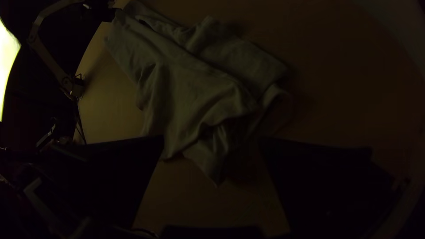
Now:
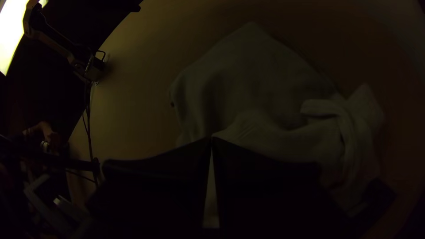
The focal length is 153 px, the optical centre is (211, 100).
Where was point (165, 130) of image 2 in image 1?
[130, 99]
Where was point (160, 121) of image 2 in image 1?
[127, 95]
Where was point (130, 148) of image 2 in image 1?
[113, 125]
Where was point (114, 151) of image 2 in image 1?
[103, 136]
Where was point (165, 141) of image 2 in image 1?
[131, 106]
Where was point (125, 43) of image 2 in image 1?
[96, 58]
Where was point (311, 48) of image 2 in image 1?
[207, 11]
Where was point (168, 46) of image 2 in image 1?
[124, 47]
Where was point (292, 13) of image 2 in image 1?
out of view
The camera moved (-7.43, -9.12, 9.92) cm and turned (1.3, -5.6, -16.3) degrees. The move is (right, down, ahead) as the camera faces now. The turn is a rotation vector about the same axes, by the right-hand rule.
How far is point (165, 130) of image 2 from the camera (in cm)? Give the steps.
In image 1: (130, 99)
Lens distortion: too large to triangulate
Depth ≈ 23.4 cm
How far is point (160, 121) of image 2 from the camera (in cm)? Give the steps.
In image 1: (127, 95)
Lens distortion: too large to triangulate
Depth ≈ 24.4 cm
